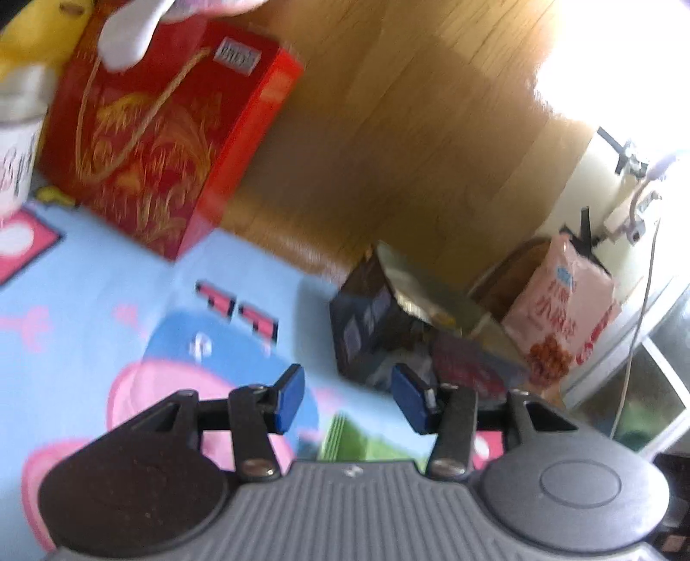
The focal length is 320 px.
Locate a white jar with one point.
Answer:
[17,143]

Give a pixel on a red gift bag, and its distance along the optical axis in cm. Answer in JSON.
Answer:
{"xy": [164, 143], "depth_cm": 18.0}

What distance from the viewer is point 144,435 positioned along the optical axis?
2.37 inches

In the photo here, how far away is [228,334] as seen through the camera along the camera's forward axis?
0.213m

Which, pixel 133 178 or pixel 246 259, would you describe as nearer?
pixel 133 178

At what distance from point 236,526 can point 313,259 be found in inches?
13.38

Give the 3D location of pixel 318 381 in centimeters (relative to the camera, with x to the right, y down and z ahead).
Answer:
(-2.6, 6.3, 23.4)

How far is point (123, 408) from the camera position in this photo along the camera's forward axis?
12.6cm

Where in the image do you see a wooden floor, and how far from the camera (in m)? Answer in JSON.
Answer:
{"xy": [410, 130], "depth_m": 0.303}

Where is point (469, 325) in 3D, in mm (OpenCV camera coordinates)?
(107, 27, 283)

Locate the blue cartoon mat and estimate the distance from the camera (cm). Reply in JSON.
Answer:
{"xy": [108, 302], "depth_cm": 16.1}

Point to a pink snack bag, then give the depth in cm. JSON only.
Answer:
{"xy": [561, 319], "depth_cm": 39.7}

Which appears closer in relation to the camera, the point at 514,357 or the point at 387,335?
the point at 387,335

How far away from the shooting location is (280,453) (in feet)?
0.548

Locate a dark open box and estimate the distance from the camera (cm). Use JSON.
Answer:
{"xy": [380, 328], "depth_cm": 23.5}

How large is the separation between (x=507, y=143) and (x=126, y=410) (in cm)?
41.8

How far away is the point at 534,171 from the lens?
32.9cm

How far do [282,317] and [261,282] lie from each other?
4.3 cm

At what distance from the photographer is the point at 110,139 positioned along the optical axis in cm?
17.1

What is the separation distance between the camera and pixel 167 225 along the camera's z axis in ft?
0.699

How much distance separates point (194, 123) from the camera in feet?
0.577

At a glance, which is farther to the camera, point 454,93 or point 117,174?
point 454,93

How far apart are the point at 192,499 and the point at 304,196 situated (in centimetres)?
33.6
